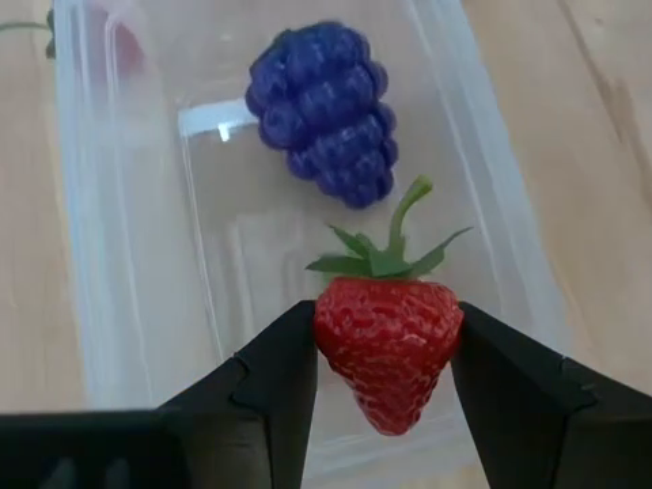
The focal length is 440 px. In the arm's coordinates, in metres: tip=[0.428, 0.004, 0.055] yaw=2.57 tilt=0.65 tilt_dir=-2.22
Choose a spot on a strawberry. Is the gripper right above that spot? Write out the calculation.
Strawberry: at (387, 342)
Where the gripper would land: (389, 326)
Gap right in the image ≈ -0.003 m
Gap up in the image ≈ -0.006 m
Image right, in the arm's axes = (cos(yaw), sin(yaw)) = (cos(2.57), sin(2.57)) = (-0.841, 0.541)
Image up, in the arm's axes = (-sin(yaw), cos(yaw)) = (-0.541, -0.841)
Move = gap right · image right + gap up · image up = -0.003 · (-0.841, 0.541) + (-0.006) · (-0.541, -0.841) = (0.006, 0.003) m
Target = tip + move = (0.428, 0.004) + (0.006, 0.003) = (0.434, 0.007) m
Distance to move = √(0.006² + 0.003²) = 0.007 m
Lined up (within 0.02 m)? 0.007 < 0.02, so yes
